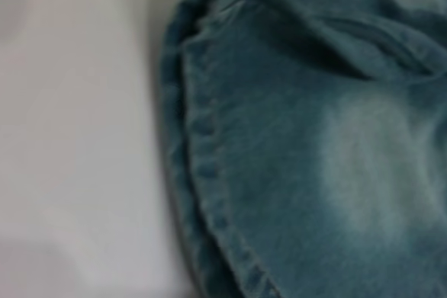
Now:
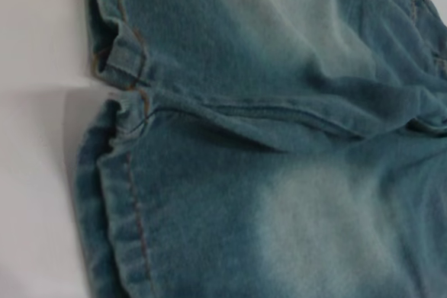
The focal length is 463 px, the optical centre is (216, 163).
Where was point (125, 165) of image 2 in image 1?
[204, 57]
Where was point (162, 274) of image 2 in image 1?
[229, 175]
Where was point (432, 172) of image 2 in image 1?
out of view
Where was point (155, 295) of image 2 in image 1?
[222, 194]
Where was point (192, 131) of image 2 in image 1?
[268, 35]
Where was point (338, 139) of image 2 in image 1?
[408, 72]
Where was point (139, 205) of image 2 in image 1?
[213, 101]
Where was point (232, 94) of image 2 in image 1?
[308, 5]
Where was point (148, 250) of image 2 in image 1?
[218, 148]
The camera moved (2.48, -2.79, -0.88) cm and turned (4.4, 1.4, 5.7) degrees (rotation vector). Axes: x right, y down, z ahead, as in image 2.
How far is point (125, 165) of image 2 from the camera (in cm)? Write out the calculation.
Match in image 1: (204, 57)
Lens distortion: small
Without the rotation = (204, 57) rotated by (-4.4, -1.4, -5.7) degrees = (184, 96)
Shift in y = 96 - 165 = -69 px
Pixels from centre = 96 - 163 = -67 px
Depth = (focal length * move down - pixels from centre * move ahead) / shift = (463 * (-2.79) - (-67) * (-0.88)) / (-69) = (-1291.77 - 58.96) / (-69) = -1350.73 / (-69) = 19.6 cm
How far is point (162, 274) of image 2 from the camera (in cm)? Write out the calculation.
Match in image 1: (229, 175)
Lens distortion: small
Without the rotation = (229, 175) rotated by (-4.4, -1.4, -5.7) degrees = (221, 210)
Shift in y = 210 - 274 = -64 px
Pixels from centre = 210 - 163 = 47 px
Depth = (focal length * move down - pixels from centre * move ahead) / shift = (463 * (-2.79) - 47 * (-0.88)) / (-64) = (-1291.77 - (-41.36)) / (-64) = -1250.41 / (-64) = 19.5 cm
